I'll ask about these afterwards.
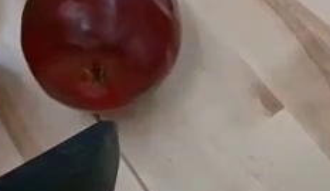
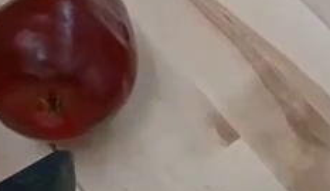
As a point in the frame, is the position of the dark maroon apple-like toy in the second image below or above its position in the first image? Below
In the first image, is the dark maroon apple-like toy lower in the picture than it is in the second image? No
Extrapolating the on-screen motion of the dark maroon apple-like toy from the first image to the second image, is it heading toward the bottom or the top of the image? The bottom
